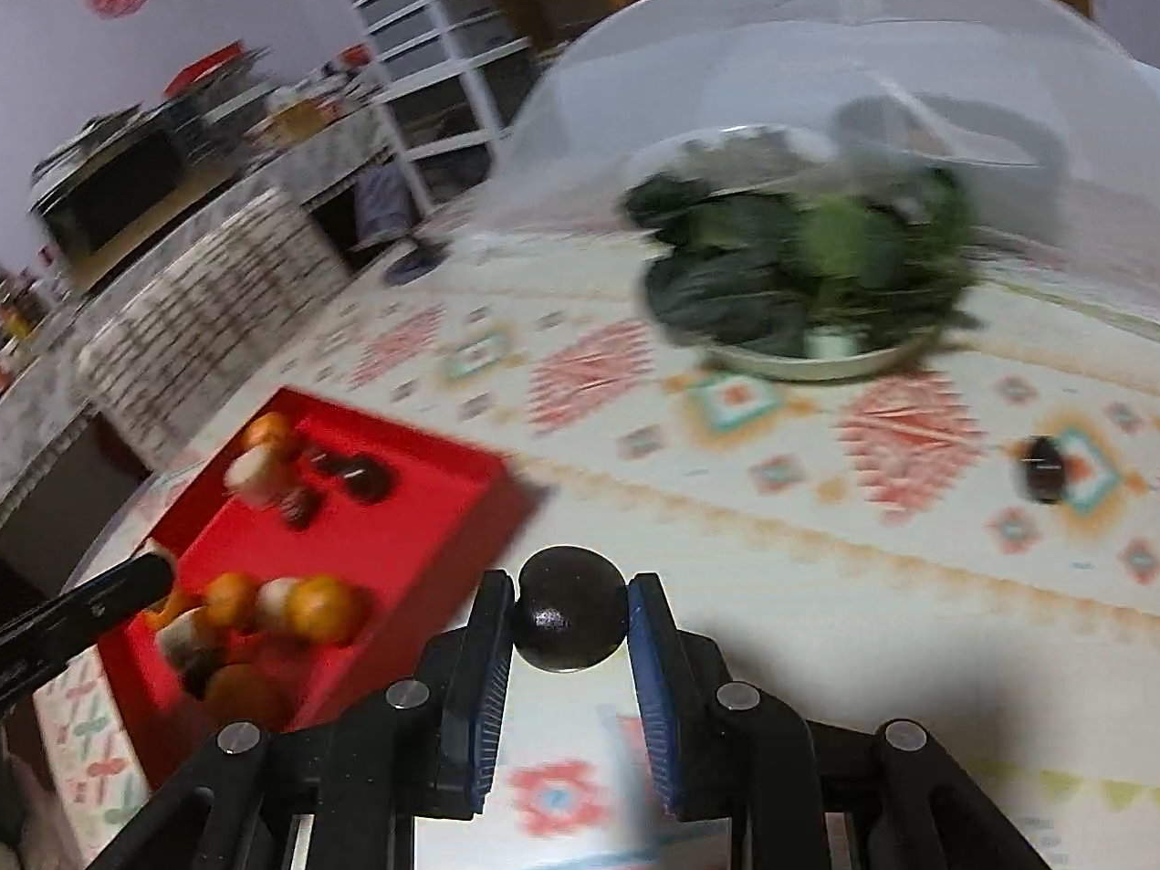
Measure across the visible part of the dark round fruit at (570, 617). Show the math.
Real size ≈ 2.8 cm
Opposite edges: (570, 546), (570, 672)
Apparent size = 672 − 546 = 126 px
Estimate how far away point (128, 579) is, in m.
0.170
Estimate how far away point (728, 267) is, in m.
0.258
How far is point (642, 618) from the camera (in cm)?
10.1
